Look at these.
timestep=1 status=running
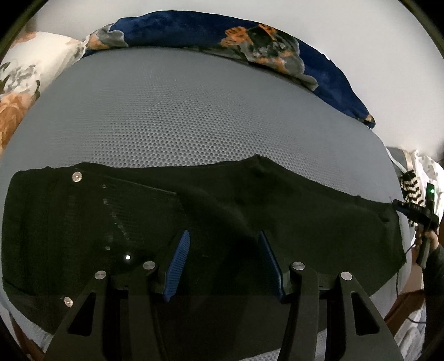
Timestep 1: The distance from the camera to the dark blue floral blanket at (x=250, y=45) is 30 cm.
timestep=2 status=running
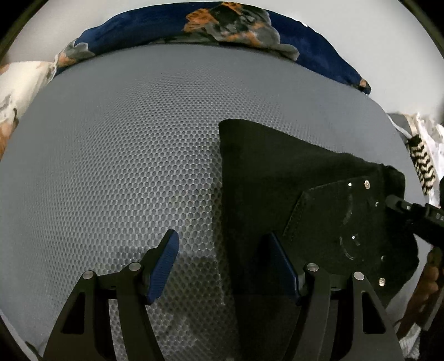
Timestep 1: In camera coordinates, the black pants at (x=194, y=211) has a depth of 14 cm.
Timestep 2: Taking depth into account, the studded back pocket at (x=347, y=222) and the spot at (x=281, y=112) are 17 cm apart.
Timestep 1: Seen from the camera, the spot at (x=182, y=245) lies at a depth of 10 cm.
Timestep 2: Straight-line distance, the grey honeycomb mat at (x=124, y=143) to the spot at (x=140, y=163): 3 cm.
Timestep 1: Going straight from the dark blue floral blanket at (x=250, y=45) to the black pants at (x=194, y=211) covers 41 cm.
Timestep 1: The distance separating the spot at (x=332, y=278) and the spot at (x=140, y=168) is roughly 18 cm.
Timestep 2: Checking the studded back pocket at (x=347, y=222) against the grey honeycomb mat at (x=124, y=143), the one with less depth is the studded back pocket.
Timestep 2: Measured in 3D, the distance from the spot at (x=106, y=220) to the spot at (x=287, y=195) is 15 cm.
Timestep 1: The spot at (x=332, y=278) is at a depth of 7 cm.
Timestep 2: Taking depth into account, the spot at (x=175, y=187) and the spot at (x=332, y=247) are 14 cm apart.
